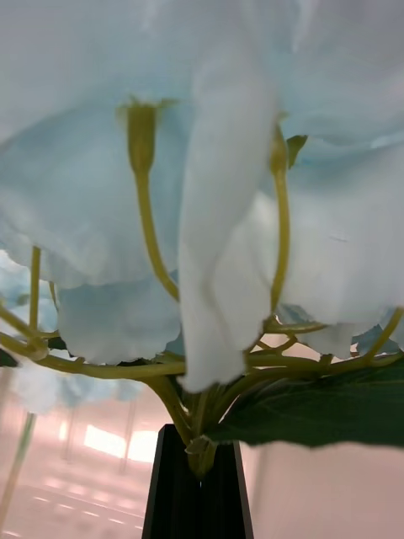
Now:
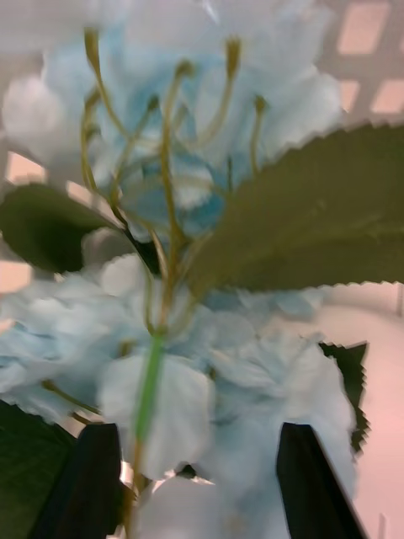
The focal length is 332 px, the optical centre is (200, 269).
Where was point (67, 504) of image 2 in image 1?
on the gripper
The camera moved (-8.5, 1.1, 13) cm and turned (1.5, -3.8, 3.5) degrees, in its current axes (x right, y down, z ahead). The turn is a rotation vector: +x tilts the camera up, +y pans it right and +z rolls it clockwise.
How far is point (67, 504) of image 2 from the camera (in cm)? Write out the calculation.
Match in image 1: it moves with the camera, so can't triangulate
Depth by eye ≈ 6.7 cm
